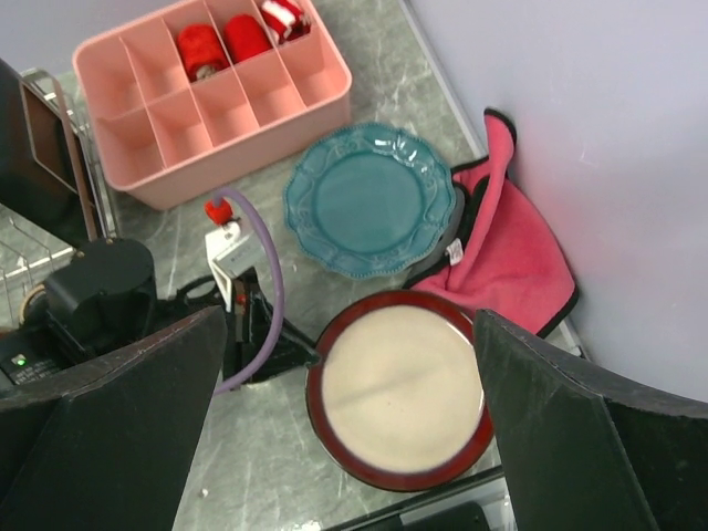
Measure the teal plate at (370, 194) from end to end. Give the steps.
Actual span ~ 19.7 cm
Edge pixels: (299, 163), (438, 237)
Span in pixels = sqrt((438 - 299)**2 + (237 - 163)**2) = 157 px
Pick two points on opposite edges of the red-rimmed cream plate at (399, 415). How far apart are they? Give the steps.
Actual span ~ 20.4 cm
Edge pixels: (376, 294), (414, 490)
Span in pixels = sqrt((414 - 376)**2 + (490 - 294)**2) = 200 px
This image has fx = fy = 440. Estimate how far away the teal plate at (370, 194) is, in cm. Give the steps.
Depth = focal length * actual span / span in pixels = 440 * 19.7 / 157 = 55.2 cm
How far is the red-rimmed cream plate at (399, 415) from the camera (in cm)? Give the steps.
Depth = focal length * actual span / span in pixels = 440 * 20.4 / 200 = 44.9 cm
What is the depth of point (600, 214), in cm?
40.0
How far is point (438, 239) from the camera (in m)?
0.50
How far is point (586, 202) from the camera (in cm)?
41.3
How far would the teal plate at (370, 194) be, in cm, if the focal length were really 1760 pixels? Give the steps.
Depth = focal length * actual span / span in pixels = 1760 * 19.7 / 157 = 220.8 cm
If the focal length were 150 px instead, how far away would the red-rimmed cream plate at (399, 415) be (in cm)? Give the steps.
Depth = focal length * actual span / span in pixels = 150 * 20.4 / 200 = 15.3 cm
